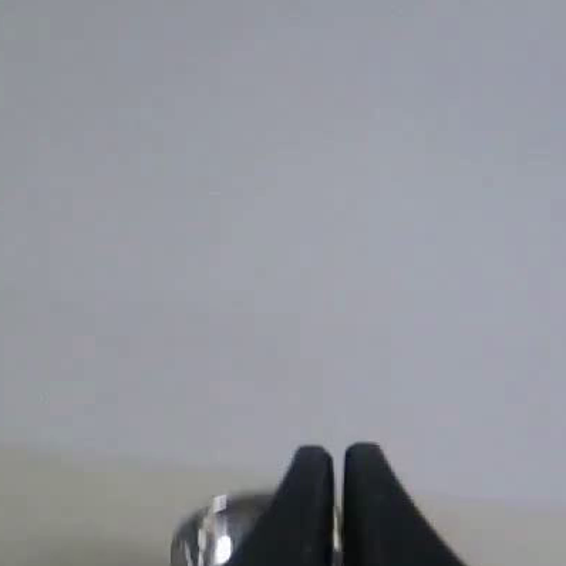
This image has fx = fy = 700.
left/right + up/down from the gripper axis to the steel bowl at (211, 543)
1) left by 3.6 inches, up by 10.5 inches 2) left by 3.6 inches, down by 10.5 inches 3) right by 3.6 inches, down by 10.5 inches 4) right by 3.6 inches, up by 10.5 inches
2) left by 3.6 inches, down by 10.5 inches
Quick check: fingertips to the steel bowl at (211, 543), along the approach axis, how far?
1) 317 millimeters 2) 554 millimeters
1) 317 millimeters
